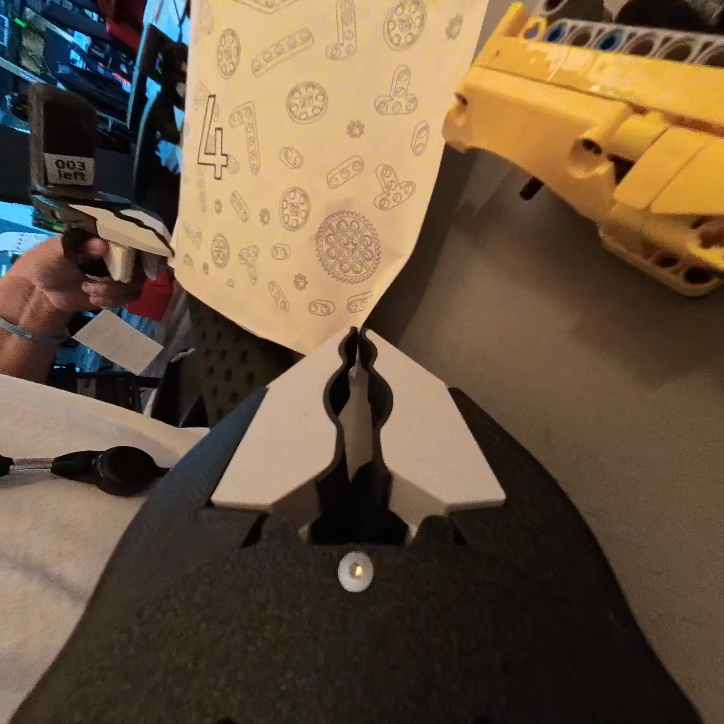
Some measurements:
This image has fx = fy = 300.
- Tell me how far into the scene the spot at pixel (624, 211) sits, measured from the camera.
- 71 mm
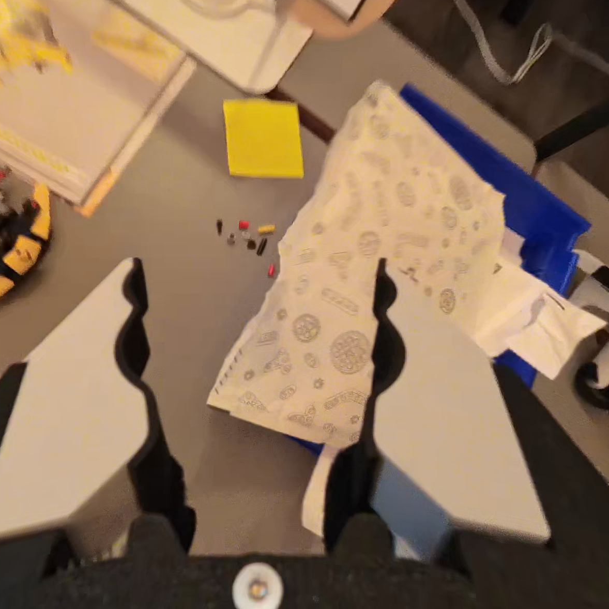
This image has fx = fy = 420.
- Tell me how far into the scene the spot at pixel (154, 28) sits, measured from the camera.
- 394 mm
